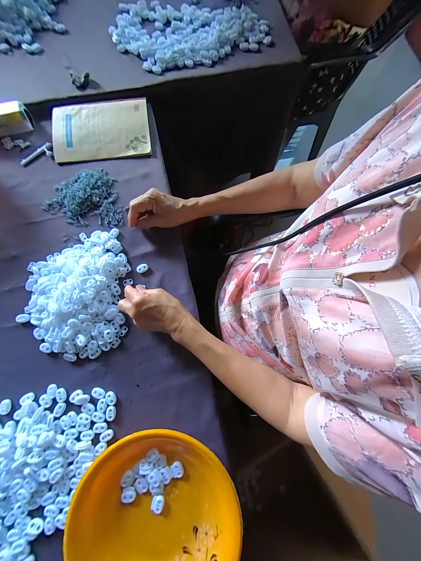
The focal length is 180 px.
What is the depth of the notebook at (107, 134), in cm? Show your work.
Endpoints: (51, 136), (149, 126)
True size ≈ 21.8 cm
Size in pixels = sqrt((149 - 51)^2 + (136 - 126)^2) = 99 px
Distance = focal length * true size / size in pixels = 180 * 21.8 / 99 = 39.6 cm
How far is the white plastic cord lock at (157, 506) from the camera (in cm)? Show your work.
Endpoints: (161, 494), (156, 514)
True size ≈ 3.3 cm
Size in pixels = sqrt((161 - 156)^2 + (514 - 494)^2) = 21 px
Distance = focal length * true size / size in pixels = 180 * 3.3 / 21 = 28.3 cm
